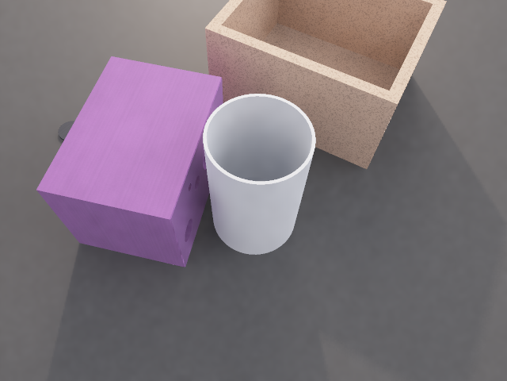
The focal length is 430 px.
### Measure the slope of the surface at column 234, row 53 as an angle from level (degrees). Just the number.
90

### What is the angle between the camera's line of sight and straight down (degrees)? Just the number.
30

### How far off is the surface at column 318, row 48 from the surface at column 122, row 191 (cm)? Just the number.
22.9

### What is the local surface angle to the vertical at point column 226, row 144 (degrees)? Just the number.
0

